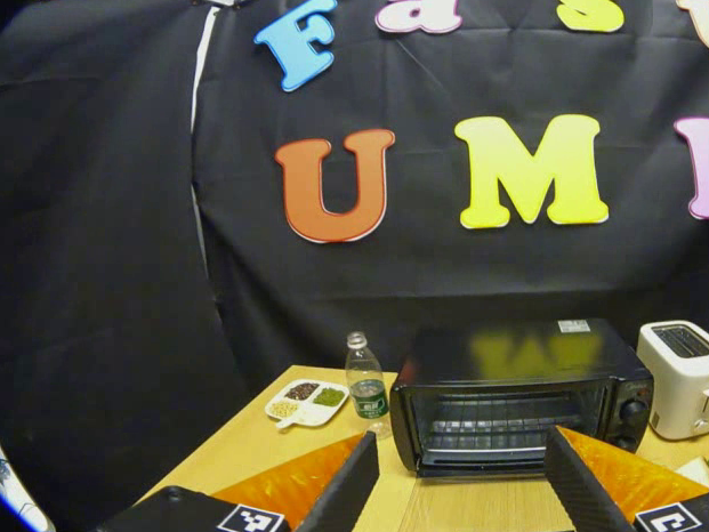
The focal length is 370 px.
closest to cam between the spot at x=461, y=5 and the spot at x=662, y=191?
the spot at x=662, y=191
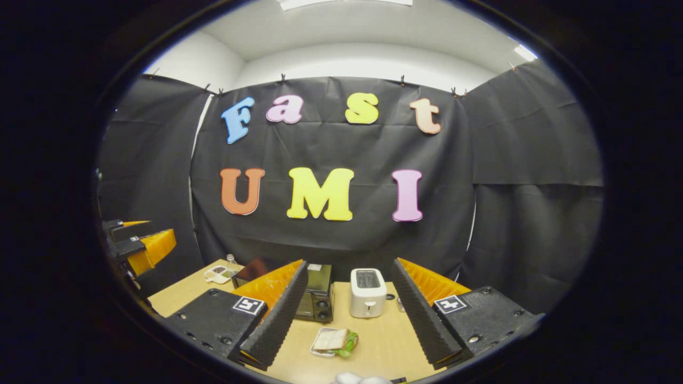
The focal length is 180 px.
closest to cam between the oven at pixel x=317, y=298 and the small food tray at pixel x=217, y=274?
the oven
